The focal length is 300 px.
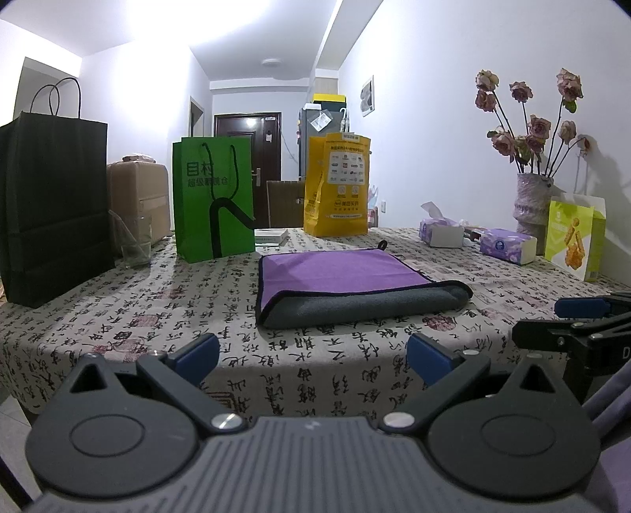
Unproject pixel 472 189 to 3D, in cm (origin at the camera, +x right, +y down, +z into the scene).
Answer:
(70.9, -33.2, 115.1)

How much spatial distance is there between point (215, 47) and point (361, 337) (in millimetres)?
4055

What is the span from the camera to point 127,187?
22.36 inches

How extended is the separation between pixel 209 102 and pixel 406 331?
5.055 metres

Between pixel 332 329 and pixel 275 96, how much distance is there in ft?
16.690

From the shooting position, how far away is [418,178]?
166.1 centimetres

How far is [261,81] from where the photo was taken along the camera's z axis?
13.719 feet

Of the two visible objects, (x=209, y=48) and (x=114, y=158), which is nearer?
(x=114, y=158)

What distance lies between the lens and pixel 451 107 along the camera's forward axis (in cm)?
119.8

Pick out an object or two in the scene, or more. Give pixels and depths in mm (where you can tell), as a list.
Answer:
- green carton [574, 236]
- clear glass [136, 240]
- patterned tablecloth [157, 315]: 348 mm
- green bag [213, 197]: 596 mm
- yellow bag [337, 189]: 821 mm
- black paper bag [51, 205]

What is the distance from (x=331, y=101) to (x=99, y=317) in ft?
11.758

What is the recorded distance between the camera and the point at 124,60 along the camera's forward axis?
2.203 metres

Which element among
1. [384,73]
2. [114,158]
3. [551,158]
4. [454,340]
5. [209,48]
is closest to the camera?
[454,340]

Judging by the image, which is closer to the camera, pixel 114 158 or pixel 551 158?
pixel 551 158

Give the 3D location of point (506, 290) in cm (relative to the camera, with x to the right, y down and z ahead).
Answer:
(33.9, 4.8, 43.7)

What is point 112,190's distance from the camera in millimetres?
555

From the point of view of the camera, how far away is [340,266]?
1.841 ft

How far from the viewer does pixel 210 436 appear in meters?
0.055
